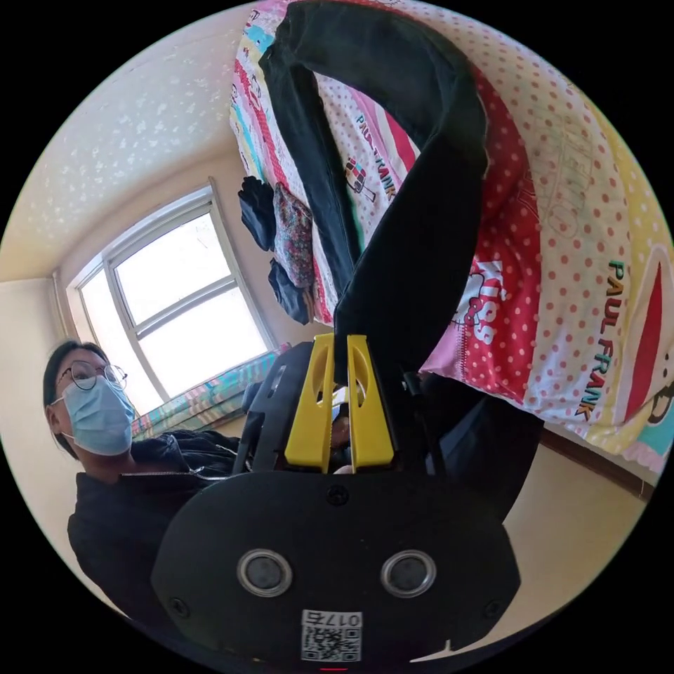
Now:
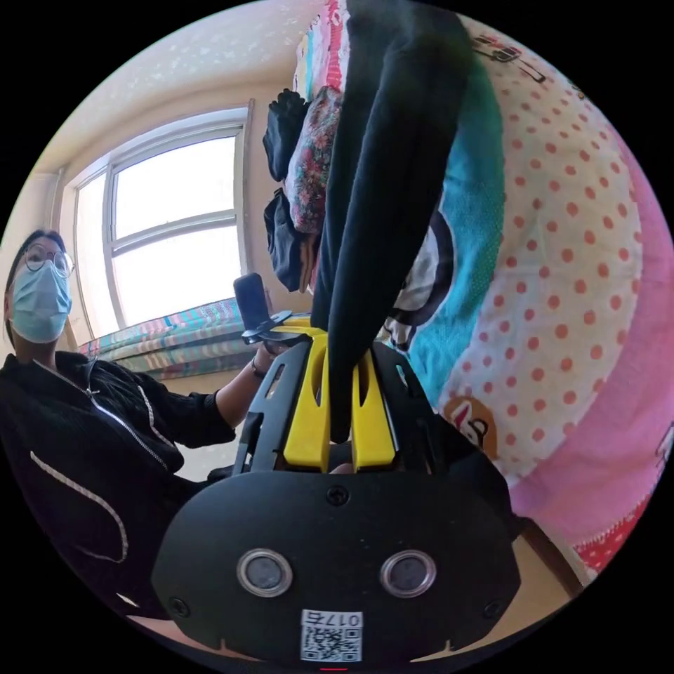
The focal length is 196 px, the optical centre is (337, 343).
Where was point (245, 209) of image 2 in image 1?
[242, 272]
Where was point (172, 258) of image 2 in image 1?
[194, 329]
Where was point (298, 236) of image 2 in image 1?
[299, 290]
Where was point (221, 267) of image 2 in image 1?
[238, 326]
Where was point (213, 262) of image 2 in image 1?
[230, 322]
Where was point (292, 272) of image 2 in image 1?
[302, 312]
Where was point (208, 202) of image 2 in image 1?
[209, 275]
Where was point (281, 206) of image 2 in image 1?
[280, 273]
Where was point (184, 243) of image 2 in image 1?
[201, 315]
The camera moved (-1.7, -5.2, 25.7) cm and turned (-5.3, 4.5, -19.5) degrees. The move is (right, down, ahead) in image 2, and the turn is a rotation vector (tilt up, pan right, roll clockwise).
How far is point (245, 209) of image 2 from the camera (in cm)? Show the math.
Match in image 1: (242, 272)
Lens distortion: too large to triangulate
Estimated depth: about 97.8 cm
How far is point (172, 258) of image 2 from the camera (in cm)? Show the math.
Match in image 1: (194, 329)
Lens distortion: too large to triangulate
Estimated depth: about 100.4 cm
